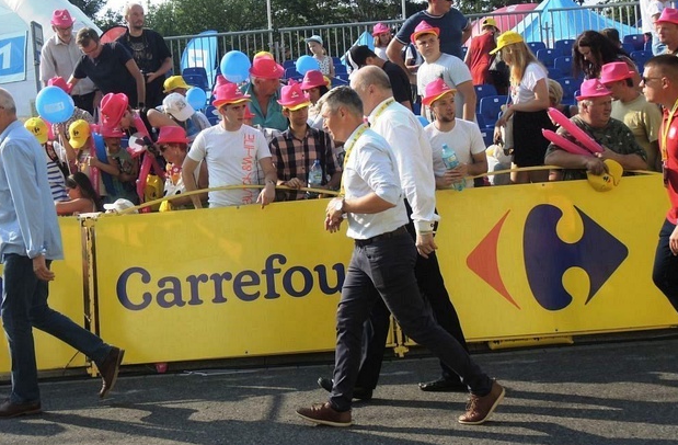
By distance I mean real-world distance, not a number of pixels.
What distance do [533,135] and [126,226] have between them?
3.28 meters

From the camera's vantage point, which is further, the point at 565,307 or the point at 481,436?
the point at 565,307

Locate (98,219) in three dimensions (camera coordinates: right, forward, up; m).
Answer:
(-1.74, 7.50, 0.02)

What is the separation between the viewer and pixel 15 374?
6339mm

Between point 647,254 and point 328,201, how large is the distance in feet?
7.74

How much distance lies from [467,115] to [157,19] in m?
66.1

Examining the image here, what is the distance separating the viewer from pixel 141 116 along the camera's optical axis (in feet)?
35.5

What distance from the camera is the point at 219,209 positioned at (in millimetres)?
7479

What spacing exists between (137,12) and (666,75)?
763 cm

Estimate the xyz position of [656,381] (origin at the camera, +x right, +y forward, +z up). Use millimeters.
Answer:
(1928, 6227, -967)

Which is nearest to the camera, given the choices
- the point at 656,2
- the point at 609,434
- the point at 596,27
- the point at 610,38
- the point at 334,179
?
the point at 609,434

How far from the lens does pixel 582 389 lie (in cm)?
615

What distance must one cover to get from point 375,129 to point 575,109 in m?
4.49

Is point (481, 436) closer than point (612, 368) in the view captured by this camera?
Yes

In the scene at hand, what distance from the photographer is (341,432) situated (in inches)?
218

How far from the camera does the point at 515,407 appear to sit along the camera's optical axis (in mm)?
5850

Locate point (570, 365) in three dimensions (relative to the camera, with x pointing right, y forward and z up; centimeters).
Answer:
(154, 686, -95)

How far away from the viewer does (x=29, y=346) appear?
637 cm

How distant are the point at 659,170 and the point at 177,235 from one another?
11.9 ft

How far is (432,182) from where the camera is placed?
5762mm

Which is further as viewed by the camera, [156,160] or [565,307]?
[156,160]

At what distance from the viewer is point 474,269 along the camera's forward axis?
7.46 metres

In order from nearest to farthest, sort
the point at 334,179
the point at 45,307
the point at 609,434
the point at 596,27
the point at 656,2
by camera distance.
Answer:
the point at 609,434 → the point at 45,307 → the point at 334,179 → the point at 656,2 → the point at 596,27
